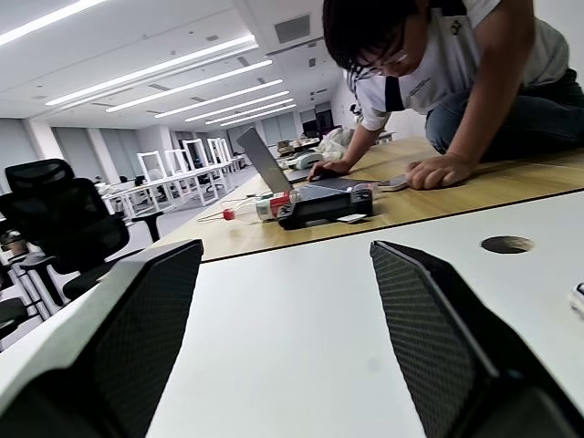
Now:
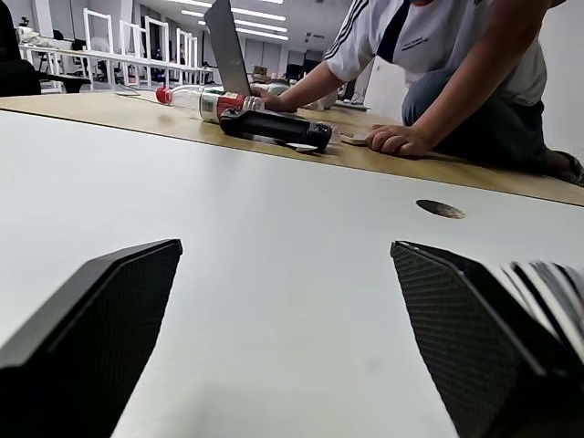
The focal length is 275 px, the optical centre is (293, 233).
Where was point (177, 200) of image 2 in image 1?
[282, 320]
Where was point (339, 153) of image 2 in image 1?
[386, 209]
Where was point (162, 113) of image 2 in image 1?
[231, 228]
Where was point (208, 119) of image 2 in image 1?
[266, 219]
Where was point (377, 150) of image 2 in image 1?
[420, 188]
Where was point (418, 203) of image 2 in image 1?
[483, 245]
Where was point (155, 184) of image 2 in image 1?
[261, 310]
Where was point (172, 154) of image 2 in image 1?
[258, 272]
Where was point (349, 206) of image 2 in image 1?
hidden
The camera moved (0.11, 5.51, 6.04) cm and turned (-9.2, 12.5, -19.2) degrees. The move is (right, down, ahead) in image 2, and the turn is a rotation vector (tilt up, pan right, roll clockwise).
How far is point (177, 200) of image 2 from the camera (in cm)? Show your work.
In image 1: (282, 320)
Lens distortion: small
Corrected for the turn = (282, 320) rotated by (9.2, -12.5, 19.2) degrees = (202, 258)
Shift in y = 258 - 200 = 58 px
Pixels from centre = 258 - 233 = 25 px
Depth = (focal length * move down - pixels from centre * move ahead) / shift = (275 * 5.51 - 25 * 6.04) / 58 = (1515.25 - 151) / 58 = 1364.25 / 58 = 23.5 cm
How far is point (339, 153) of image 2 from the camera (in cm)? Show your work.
In image 1: (386, 209)
Lens distortion: small
Corrected for the turn = (386, 209) rotated by (9.2, -12.5, 19.2) degrees = (335, 188)
Shift in y = 188 - 153 = 35 px
Pixels from centre = 188 - 233 = -45 px
Depth = (focal length * move down - pixels from centre * move ahead) / shift = (275 * 5.51 - (-45) * 6.04) / 35 = (1515.25 - (-271.8)) / 35 = 1787.05 / 35 = 51.1 cm
